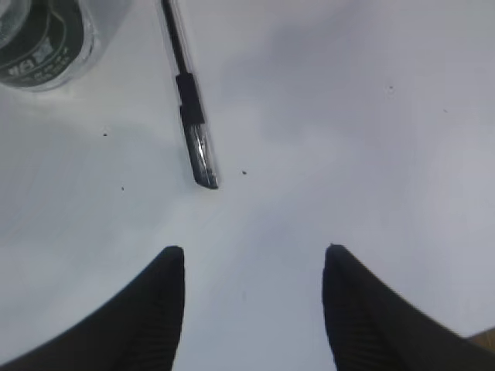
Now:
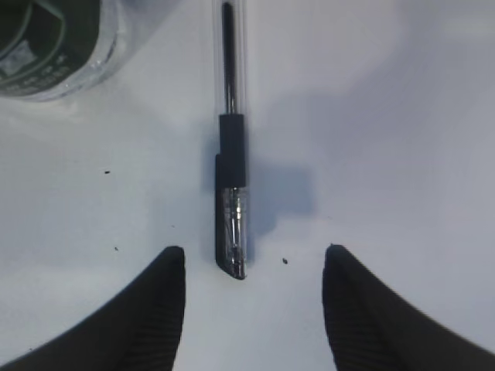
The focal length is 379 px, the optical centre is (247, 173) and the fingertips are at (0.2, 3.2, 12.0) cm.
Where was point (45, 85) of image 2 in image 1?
[56, 72]
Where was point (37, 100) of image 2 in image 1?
[48, 88]
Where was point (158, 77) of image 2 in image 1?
[127, 60]
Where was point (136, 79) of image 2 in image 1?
[112, 65]
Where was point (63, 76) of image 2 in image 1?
[66, 64]
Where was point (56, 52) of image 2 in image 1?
[63, 46]
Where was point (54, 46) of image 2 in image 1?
[61, 41]
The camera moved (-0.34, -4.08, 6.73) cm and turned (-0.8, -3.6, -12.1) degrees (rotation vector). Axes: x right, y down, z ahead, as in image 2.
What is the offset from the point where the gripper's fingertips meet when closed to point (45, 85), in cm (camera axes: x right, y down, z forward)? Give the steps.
Match in image 1: (56, 72)
Lens distortion: small
Corrected for the turn = (56, 72) rotated by (0.8, 3.6, 12.1) degrees = (109, 35)
Parallax in x = 109 - 45 = 64 px
Pixels from centre = 109 - 247 = -138 px
Depth = (focal length * move right - pixels from centre * move ahead) / parallax = (379 * (-0.34) - (-138) * 6.73) / 64 = (-128.86 - (-928.74)) / 64 = 799.88 / 64 = 12.5 cm
Right of the camera = (x - centre x) * depth / focal length = (45 - 247) * 12.5 / 379 = -6.7 cm
Down from the camera = (y - centre y) * depth / focal length = (85 - 173) * 12.5 / 379 = -2.9 cm
Offset = (right, down, depth) - fingertips = (-6.7, -2.9, 12.5) - (0.2, 3.2, 12.0) = (-6.9, -6.1, 0.5) cm
Between the fingers? no
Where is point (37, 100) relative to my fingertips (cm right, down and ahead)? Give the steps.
Match in image 1: (48, 88)
Lens distortion: small
Corrected for the turn = (48, 88) rotated by (0.8, 3.6, 12.1) degrees = (99, 49)
Parallax in x = 99 - 37 = 62 px
Pixels from centre = 99 - 247 = -148 px
Depth = (focal length * move right - pixels from centre * move ahead) / parallax = (379 * (-0.34) - (-148) * 6.73) / 62 = (-128.86 - (-996.04)) / 62 = 867.18 / 62 = 14.0 cm
Right of the camera ~ -7.6 cm
Down from the camera ~ -2.7 cm
Offset = (right, down, depth) - fingertips = (-7.6, -2.7, 14.0) - (0.2, 3.2, 12.0) = (-7.8, -5.9, 2.0) cm
Between the fingers? no
